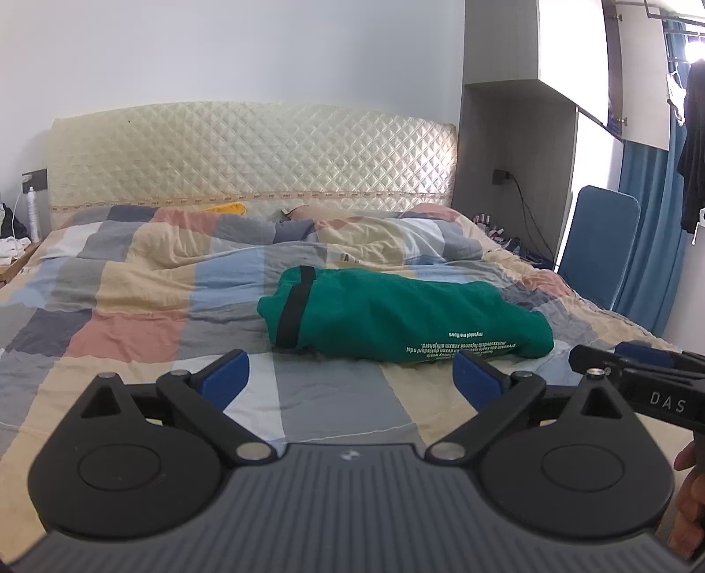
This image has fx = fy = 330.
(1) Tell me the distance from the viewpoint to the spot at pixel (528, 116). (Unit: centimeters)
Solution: Looks like 143.7 cm.
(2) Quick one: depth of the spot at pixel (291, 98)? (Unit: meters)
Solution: 1.207 m.
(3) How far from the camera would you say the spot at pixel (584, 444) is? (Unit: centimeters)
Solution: 5.3 cm from the camera.
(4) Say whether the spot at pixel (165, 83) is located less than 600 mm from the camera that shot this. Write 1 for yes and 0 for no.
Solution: 0
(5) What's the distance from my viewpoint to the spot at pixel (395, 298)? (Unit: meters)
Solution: Approximately 0.551 m.
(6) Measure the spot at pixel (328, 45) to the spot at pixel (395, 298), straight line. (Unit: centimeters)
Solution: That's roughly 122.8 cm.
